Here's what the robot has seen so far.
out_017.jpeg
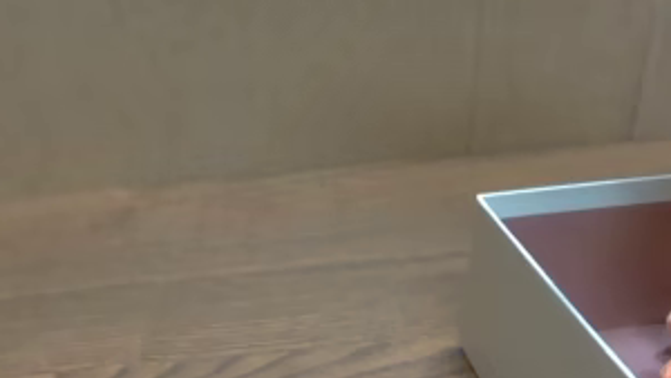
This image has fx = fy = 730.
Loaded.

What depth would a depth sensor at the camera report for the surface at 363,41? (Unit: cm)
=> about 59.5 centimetres
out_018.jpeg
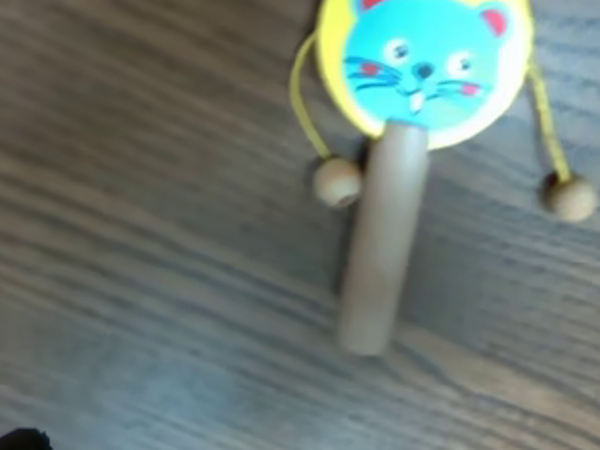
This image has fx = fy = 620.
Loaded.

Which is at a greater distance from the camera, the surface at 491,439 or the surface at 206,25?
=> the surface at 491,439
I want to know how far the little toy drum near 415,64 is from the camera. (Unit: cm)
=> about 14.5 centimetres
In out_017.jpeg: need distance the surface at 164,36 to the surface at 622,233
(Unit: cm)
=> about 35.7 centimetres
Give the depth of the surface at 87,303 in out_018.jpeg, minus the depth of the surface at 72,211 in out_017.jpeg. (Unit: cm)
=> -38.5 centimetres
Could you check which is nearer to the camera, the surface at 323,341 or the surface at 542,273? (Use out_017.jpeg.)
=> the surface at 542,273
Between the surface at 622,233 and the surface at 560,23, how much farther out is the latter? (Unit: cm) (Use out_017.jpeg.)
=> about 23.1 centimetres
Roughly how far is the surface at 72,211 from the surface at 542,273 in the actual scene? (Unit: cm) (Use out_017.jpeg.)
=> about 39.3 centimetres
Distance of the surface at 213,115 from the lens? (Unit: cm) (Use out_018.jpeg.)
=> about 16.3 centimetres
